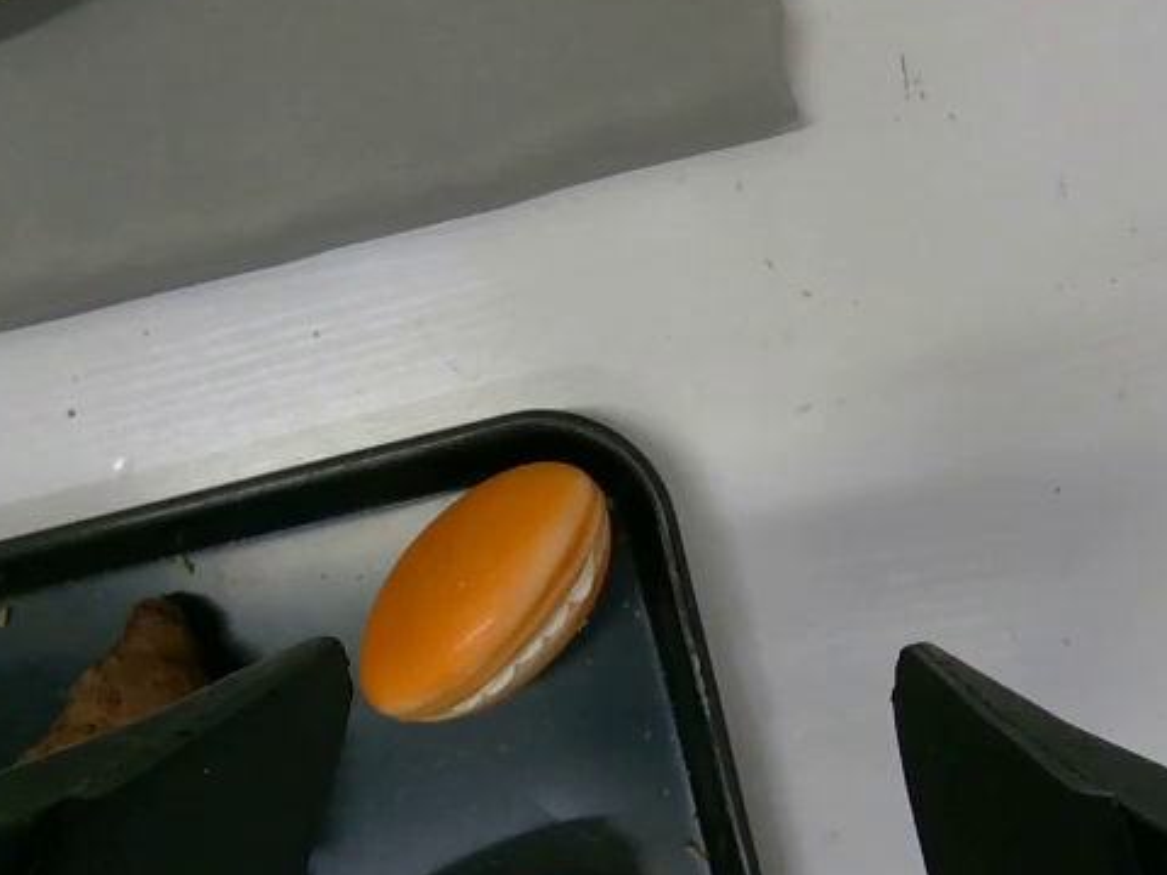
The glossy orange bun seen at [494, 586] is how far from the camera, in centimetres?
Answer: The glossy orange bun seen at [494, 586] sits 24.1 cm from the camera.
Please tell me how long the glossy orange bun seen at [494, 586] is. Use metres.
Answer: The true length of the glossy orange bun seen at [494, 586], not its pixel size, is 0.083 m.
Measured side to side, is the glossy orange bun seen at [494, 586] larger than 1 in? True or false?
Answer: True.
